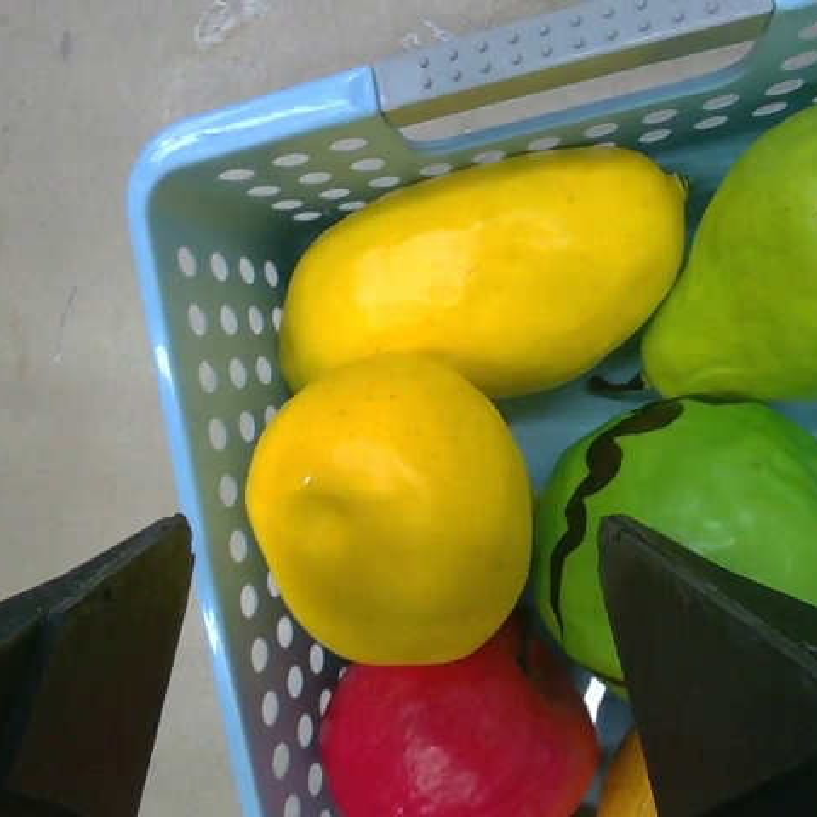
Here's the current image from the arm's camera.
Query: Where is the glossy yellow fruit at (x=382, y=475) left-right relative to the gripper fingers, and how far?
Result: The sideways correction needed to align the end effector with the glossy yellow fruit at (x=382, y=475) is 0.003 m left.
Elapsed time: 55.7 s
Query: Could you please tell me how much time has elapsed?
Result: The elapsed time is 55.7 s.
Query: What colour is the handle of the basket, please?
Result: The handle is grey.
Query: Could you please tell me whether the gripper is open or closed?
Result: The gripper is open.
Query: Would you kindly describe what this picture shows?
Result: A gripper's two dark fingers reach over a light blue perforated basket holding yellow, green and red fruit, some of which look like plastic models.
